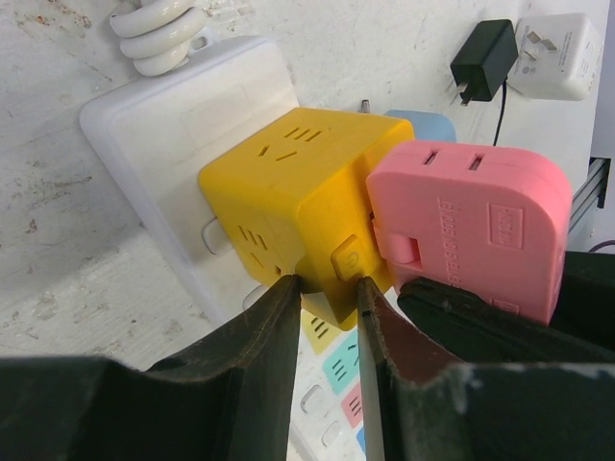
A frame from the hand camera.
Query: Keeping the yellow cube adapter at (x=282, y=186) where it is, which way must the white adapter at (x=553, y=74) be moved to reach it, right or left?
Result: Left.
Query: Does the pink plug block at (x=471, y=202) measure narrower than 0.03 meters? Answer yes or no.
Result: No.
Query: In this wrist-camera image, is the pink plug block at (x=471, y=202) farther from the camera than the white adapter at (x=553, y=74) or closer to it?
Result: Closer.
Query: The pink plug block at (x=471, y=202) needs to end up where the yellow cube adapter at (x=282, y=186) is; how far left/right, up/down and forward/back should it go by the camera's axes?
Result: Left by 0.052 meters, up by 0.006 meters, forward by 0.020 meters.
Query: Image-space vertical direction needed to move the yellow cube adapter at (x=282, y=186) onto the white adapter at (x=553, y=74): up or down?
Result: Up.
